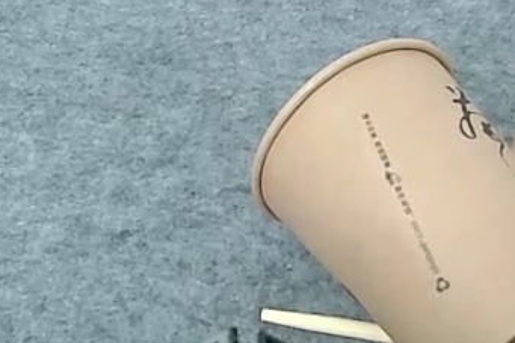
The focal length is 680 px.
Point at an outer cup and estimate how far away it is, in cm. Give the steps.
Location: (384, 168)
Edge pixels: (345, 283), (508, 148)
Size in pixels = √((508 - 345)² + (283 - 148)²) = 212 px
Actual size ≈ 5.6 cm
Depth = focal length × actual size / size in pixels = 680 × 5.6 / 212 = 18.0 cm
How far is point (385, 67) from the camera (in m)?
0.184
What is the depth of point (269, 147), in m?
0.191
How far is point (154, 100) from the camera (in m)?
0.282
